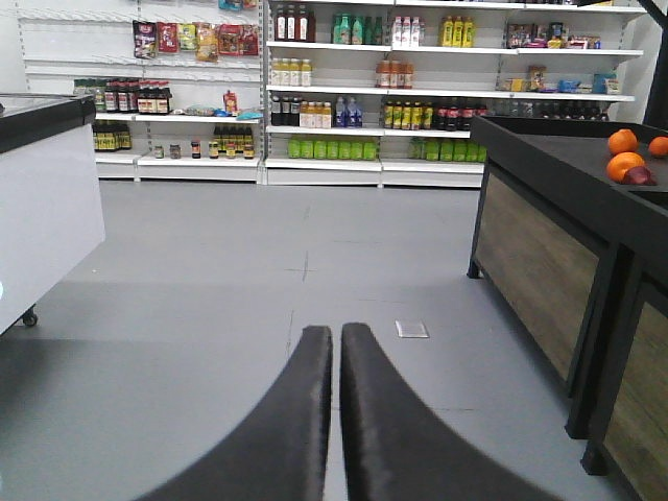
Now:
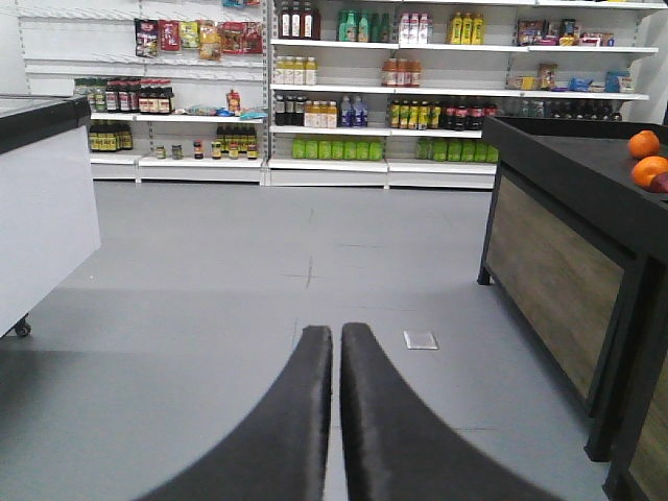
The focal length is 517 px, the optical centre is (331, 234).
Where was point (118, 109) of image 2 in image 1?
[117, 109]
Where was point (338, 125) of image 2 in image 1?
[333, 126]
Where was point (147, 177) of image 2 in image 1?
[146, 176]
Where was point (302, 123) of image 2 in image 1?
[297, 123]
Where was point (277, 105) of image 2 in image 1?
[273, 106]
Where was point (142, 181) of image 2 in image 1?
[141, 179]
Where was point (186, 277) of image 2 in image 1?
[186, 271]
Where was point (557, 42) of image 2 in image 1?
[546, 45]
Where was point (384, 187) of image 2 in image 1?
[378, 186]
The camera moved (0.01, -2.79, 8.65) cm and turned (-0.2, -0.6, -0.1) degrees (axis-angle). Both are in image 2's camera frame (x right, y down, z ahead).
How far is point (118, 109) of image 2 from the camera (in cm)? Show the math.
In image 1: (117, 109)
Lens distortion: small
Corrected for the turn = (117, 109) rotated by (0.2, 0.6, 0.1) degrees = (123, 107)
Disparity in x = 123 - 118 = 5 px, too small to triangulate
Estimated depth: about 392.6 cm
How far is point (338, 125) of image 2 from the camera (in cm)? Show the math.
In image 1: (333, 126)
Lens distortion: small
Corrected for the turn = (333, 126) rotated by (0.2, 0.6, 0.1) degrees = (339, 124)
Disparity in x = 339 - 338 = 1 px, too small to triangulate
Estimated depth: about 395.9 cm
